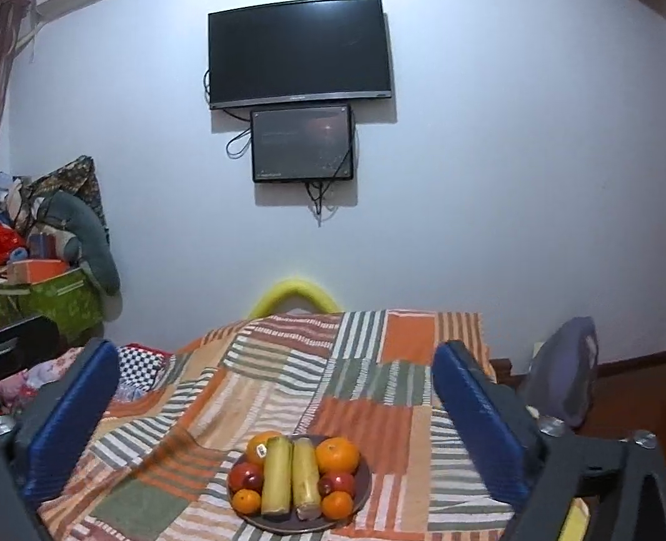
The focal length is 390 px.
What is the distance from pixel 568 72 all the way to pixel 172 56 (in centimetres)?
179.6

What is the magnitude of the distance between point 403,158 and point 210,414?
120.7 centimetres

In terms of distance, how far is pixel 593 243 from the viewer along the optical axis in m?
1.483

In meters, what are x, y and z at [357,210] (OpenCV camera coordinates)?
(0.100, -0.236, 1.531)

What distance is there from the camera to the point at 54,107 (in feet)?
4.928

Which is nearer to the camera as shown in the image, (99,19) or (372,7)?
(372,7)

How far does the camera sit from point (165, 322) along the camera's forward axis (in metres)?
1.713

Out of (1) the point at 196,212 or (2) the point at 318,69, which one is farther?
(1) the point at 196,212

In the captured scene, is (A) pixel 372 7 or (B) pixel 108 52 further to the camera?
(B) pixel 108 52

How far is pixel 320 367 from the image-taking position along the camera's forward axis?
2.502 feet

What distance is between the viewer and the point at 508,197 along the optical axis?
147.1cm

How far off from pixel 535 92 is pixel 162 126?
164.7 cm

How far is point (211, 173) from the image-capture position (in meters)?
1.537

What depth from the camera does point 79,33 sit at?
1.404 meters

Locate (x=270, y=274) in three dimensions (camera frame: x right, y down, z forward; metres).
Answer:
(-0.262, 0.018, 1.618)

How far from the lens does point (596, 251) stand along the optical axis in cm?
149.0

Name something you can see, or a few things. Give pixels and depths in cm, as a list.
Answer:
- stalks (278, 477): 42.9 cm
- bedspread (173, 531): 36.6 cm

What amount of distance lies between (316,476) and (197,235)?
1.360 m
